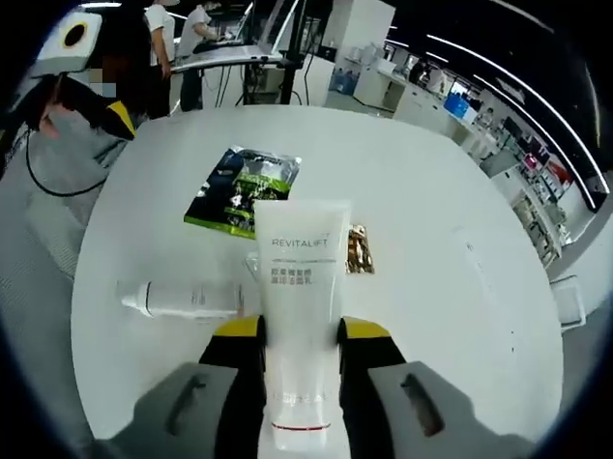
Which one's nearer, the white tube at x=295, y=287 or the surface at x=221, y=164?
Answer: It's the white tube at x=295, y=287.
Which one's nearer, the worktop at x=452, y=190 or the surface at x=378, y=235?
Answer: It's the surface at x=378, y=235.
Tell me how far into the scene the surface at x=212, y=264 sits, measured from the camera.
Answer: It's about 18.1 centimetres away.
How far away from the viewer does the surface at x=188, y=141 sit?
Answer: Roughly 29.4 centimetres from the viewpoint.
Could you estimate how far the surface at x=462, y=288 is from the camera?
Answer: It's 22.0 centimetres away.
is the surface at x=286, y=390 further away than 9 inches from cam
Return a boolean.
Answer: false
